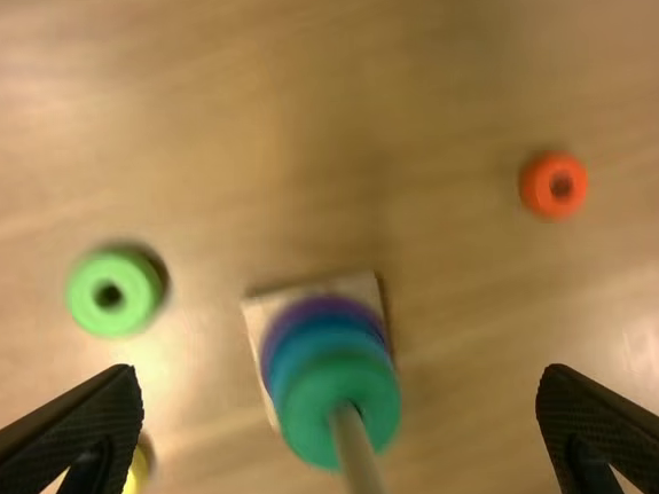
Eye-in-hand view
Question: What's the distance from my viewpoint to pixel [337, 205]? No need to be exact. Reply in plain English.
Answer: The distance between the camera and pixel [337, 205] comes out to 29 centimetres.

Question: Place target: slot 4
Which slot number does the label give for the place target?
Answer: The place target is slot 4.

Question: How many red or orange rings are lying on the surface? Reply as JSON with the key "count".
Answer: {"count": 1}

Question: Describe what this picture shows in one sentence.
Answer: A blurry view from above shows colorful rings stacked on a post with a square base, with a few loose rings on a brown surface around it and dark gripper fingers at the lower corners.

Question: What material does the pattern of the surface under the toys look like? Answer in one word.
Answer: Wood

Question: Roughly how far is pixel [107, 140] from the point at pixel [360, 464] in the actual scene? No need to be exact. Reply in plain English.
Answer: The segment joining pixel [107, 140] and the point at pixel [360, 464] has a length of 22 centimetres.

